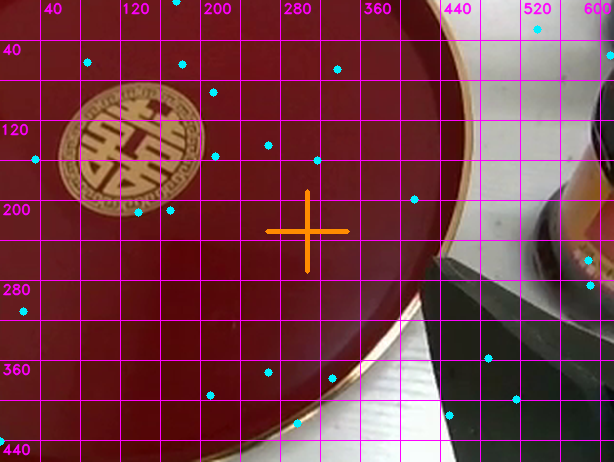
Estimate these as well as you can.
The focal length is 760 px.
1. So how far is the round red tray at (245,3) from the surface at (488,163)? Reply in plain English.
They're about 14.4cm apart.
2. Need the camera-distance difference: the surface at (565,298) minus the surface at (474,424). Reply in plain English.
It's 16.8cm farther away.
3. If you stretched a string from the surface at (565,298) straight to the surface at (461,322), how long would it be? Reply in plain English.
approx 17.8cm
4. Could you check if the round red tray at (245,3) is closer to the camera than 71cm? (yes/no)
yes
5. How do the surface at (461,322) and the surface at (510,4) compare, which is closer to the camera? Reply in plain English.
The surface at (461,322) is the nearer one.
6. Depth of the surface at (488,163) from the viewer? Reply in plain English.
Close to 33.6cm.
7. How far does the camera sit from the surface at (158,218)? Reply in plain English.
The camera is 33.1cm from the surface at (158,218).
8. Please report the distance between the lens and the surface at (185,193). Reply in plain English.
Close to 33.5cm.
